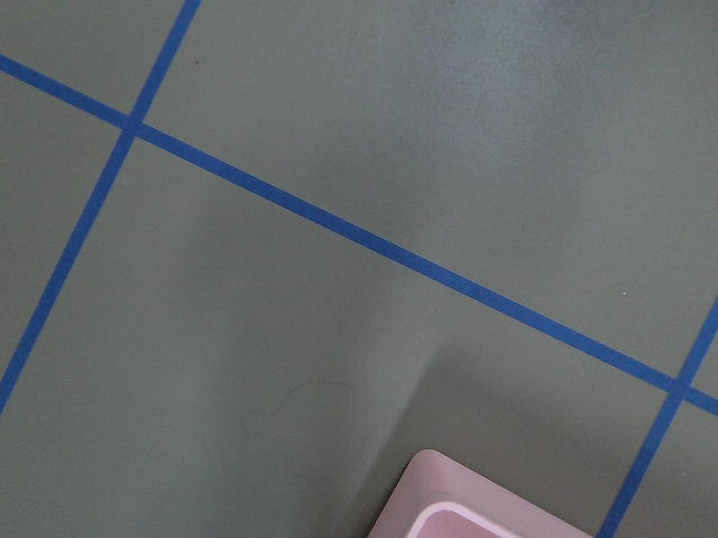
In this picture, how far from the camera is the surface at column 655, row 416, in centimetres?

Around 33.9cm.

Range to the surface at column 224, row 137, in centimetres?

Around 34.6cm.

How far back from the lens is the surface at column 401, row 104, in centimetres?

Around 34.2cm.

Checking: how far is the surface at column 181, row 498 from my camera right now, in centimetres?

Around 35.0cm.

